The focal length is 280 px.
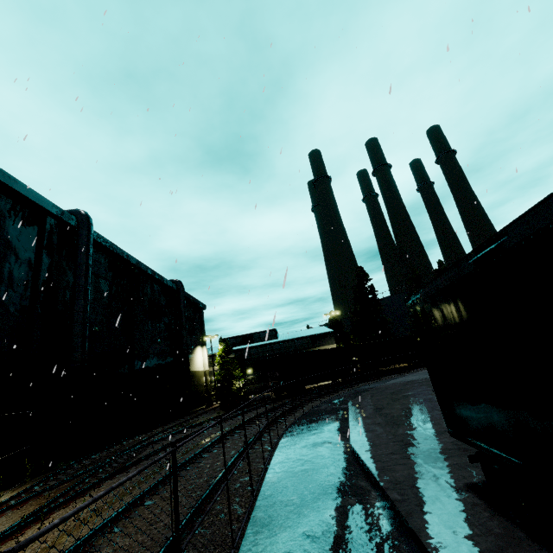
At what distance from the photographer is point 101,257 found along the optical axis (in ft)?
77.9

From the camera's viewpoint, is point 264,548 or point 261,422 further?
point 261,422

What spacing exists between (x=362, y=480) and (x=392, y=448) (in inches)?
57.0

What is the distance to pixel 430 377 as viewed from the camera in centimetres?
591

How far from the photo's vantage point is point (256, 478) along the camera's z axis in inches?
312

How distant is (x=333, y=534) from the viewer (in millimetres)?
5047

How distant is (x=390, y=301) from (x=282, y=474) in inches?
2110

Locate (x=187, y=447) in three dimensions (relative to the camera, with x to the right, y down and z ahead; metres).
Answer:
(-4.50, 8.67, 14.05)

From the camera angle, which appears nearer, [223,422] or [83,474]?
[83,474]

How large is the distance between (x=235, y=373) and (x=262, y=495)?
1523 inches

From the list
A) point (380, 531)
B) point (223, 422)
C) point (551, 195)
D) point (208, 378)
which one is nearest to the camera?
point (551, 195)

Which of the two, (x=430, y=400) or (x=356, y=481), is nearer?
(x=356, y=481)

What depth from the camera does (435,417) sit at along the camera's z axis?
34.3ft

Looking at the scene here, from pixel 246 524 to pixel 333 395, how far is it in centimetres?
2052

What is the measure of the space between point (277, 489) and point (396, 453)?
337cm

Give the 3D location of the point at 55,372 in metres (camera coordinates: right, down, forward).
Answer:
(-13.71, 5.98, 17.17)

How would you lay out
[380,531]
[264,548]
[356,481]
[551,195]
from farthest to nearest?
[356,481] → [380,531] → [264,548] → [551,195]

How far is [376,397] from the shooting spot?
58.4 ft

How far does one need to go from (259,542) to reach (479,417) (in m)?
4.40

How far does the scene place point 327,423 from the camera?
13.7 m

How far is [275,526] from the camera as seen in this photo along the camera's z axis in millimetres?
5402

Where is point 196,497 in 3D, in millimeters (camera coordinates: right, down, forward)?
(-2058, 5686, 7121)

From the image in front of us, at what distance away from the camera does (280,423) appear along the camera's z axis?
50.0 ft
